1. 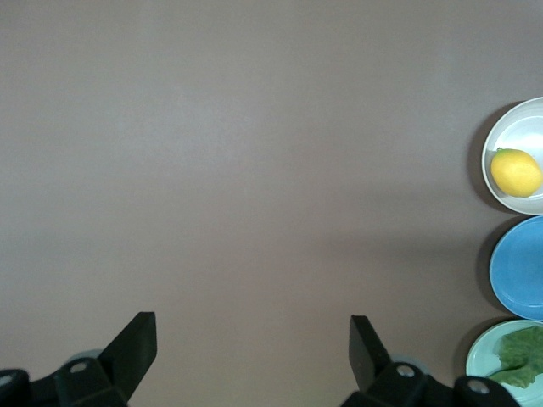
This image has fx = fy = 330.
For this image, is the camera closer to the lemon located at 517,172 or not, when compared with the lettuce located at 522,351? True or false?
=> true
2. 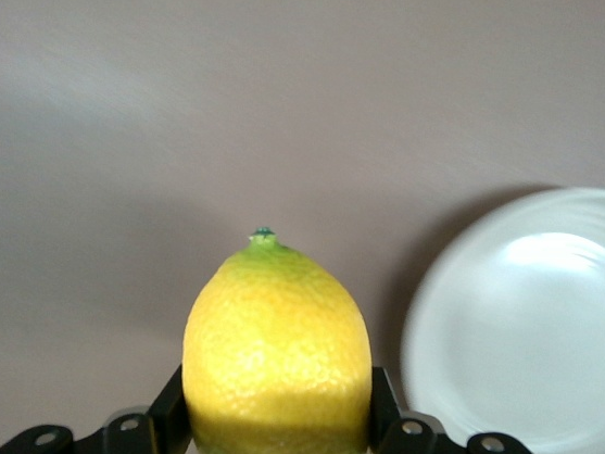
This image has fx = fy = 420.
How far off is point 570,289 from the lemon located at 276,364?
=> about 22.4cm
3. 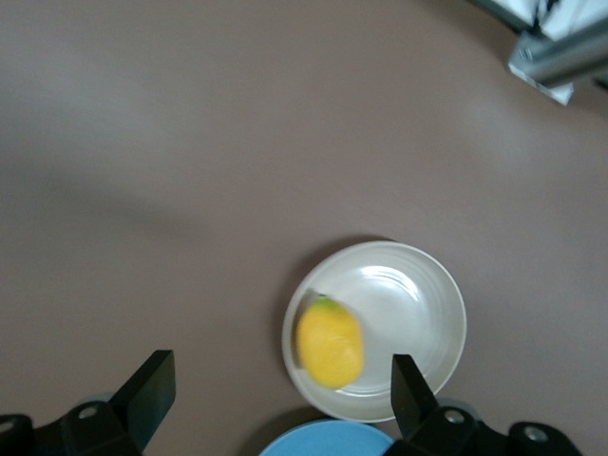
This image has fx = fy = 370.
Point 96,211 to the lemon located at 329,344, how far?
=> about 25.5cm
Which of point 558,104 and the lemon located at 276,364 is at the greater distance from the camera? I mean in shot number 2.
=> point 558,104
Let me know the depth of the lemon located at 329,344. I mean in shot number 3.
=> about 34.3cm
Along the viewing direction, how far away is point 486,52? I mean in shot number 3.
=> about 39.2cm
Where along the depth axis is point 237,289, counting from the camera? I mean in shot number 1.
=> about 64.2cm
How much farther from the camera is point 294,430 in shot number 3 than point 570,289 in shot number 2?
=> 13.4cm
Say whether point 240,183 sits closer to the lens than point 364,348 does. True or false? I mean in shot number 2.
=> false
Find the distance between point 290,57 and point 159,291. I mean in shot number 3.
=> about 26.6cm
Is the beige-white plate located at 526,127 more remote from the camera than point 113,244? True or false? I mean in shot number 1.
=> false
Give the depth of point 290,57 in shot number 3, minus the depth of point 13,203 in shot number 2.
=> 10.3cm
